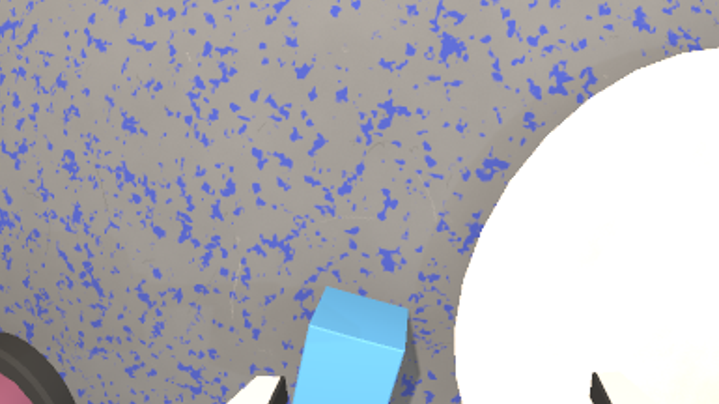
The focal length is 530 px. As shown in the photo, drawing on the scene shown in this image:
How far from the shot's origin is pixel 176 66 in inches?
8.78

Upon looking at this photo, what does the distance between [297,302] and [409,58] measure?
11.8 cm

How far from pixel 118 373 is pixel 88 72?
15.8 cm

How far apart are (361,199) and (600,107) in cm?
10.5

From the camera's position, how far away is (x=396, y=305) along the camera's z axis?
235 millimetres

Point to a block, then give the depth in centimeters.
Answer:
(352, 358), 20.1 centimeters

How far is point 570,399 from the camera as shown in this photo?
9.11 inches

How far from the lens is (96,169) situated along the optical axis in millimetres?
240

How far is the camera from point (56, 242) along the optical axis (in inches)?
9.97

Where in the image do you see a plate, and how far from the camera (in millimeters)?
[690,255], 209 millimeters

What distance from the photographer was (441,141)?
216 mm

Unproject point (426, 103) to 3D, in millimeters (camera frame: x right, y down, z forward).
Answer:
(27, -40, 213)

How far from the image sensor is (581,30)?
0.198 m

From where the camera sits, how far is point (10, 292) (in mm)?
267

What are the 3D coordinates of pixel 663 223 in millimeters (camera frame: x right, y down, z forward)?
(133, 10, 208)
